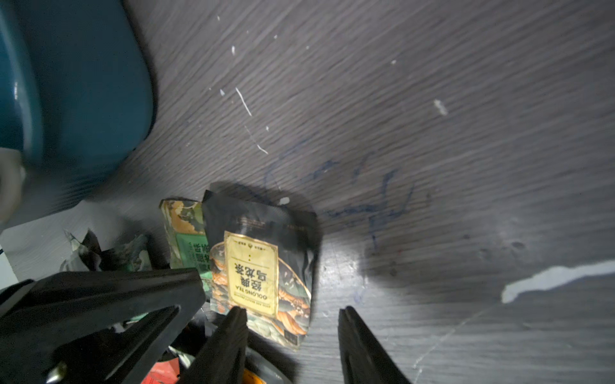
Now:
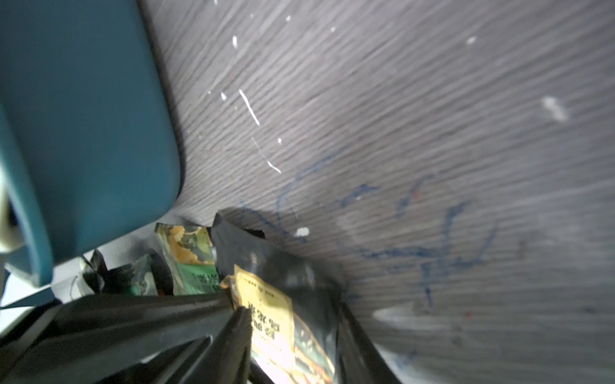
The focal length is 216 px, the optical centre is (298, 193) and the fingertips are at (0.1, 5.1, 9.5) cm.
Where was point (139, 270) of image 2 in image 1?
[133, 249]
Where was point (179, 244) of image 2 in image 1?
[179, 216]
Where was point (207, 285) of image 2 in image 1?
[200, 254]
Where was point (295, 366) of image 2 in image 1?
[278, 308]
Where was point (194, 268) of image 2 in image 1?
[191, 238]
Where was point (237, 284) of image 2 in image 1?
[227, 248]
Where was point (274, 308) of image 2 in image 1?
[261, 259]
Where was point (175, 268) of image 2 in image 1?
[174, 239]
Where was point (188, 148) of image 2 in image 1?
[189, 135]
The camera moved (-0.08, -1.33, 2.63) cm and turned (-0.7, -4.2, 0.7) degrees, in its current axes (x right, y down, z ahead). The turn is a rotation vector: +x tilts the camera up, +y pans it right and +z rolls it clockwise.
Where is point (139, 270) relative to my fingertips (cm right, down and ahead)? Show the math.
In image 1: (133, 249)
Lens distortion: small
With the camera's turn undone = (133, 249) rotated by (0.7, 4.2, -0.7) degrees = (158, 245)
Parallax in y = 245 - 270 = -25 px
Pixels from centre = 245 - 193 = 52 px
Depth = (focal length × move down - pixels from centre × move ahead) / parallax = (216 × (-1.33) - 52 × 2.63) / (-25) = (-287.28 - 136.76) / (-25) = -424.04 / (-25) = 17.0 cm
Right of the camera ≈ -12.6 cm
Down from the camera ≈ 5.7 cm
Offset = (right, down, depth) - fingertips = (-12.6, 5.7, 17.0) - (0.1, 5.1, 9.5) = (-12.7, 0.6, 7.5) cm
Between the fingers? no
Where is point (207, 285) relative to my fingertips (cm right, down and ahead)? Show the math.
In image 1: (200, 254)
Lens distortion: small
With the camera's turn undone = (200, 254) rotated by (0.7, 4.2, -0.7) degrees = (219, 250)
Parallax in y = 250 - 285 = -35 px
Pixels from centre = 250 - 193 = 57 px
Depth = (focal length × move down - pixels from centre × move ahead) / parallax = (216 × (-1.33) - 57 × 2.63) / (-35) = (-287.28 - 149.91) / (-35) = -437.19 / (-35) = 12.5 cm
Right of the camera ≈ -5.3 cm
Down from the camera ≈ 5.0 cm
Offset = (right, down, depth) - fingertips = (-5.3, 5.0, 12.5) - (0.1, 5.1, 9.5) = (-5.4, -0.1, 3.0) cm
Between the fingers? no
